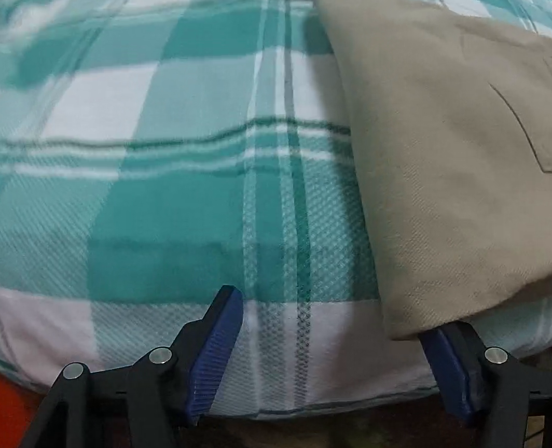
Compare the depth of the teal-and-white plaid cover located at column 163, row 84 and the surface at column 424, row 275; which is closer to the camera?
[1] the surface at column 424, row 275 [2] the teal-and-white plaid cover located at column 163, row 84
Answer:
[1] the surface at column 424, row 275
is the surface at column 412, row 33 closer than 3.6 in to the camera
[1] Yes [2] No
Answer:
[2] No
Camera-wise, the surface at column 486, row 223 or the surface at column 97, row 149, which is closer?
[1] the surface at column 486, row 223 [2] the surface at column 97, row 149
Answer:
[1] the surface at column 486, row 223
Depth estimate for the surface at column 289, row 181, please.
[1] 5.6 in [2] 9.0 in
Answer:
[1] 5.6 in
Estimate the distance between the camera and the surface at column 469, row 347.
[1] 11.5 in [2] 2.9 in [3] 5.7 in
Answer:
[2] 2.9 in
Is the surface at column 437, row 56 more distant from the camera than 13 in?
[1] No [2] Yes
Answer:
[1] No
Please estimate how far the surface at column 469, row 347 lies from the teal-and-white plaid cover located at column 163, row 84.
[1] 20.2 in [2] 13.1 in [3] 8.5 in [4] 5.5 in
Answer:
[3] 8.5 in
